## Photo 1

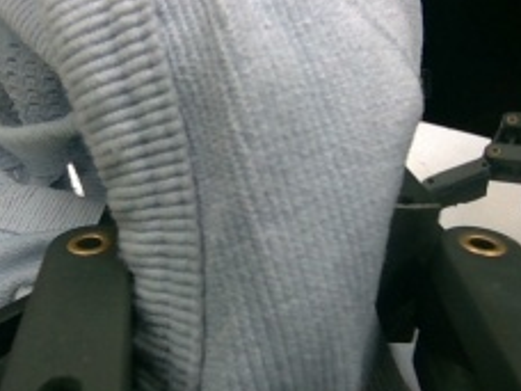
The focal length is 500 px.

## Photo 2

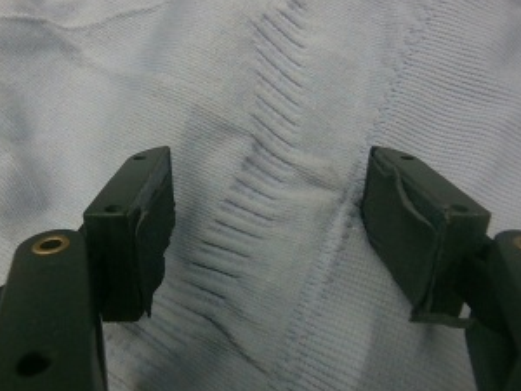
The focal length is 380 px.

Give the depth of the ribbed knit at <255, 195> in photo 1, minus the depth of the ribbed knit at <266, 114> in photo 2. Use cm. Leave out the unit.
-6.0
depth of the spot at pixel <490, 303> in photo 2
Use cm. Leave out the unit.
6.9
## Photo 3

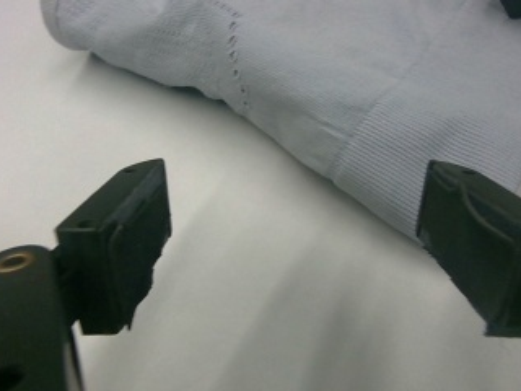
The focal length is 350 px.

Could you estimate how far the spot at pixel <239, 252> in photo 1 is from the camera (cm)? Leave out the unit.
6.8
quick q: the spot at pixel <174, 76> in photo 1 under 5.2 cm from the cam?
no
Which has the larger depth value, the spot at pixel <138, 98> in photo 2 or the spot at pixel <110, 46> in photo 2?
spot at pixel <110, 46> in photo 2
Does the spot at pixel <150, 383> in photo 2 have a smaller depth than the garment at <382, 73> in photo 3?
yes
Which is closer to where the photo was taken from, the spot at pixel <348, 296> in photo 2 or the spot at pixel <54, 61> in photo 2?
spot at pixel <348, 296> in photo 2
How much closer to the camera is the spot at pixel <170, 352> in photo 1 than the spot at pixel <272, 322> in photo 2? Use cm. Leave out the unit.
2.6
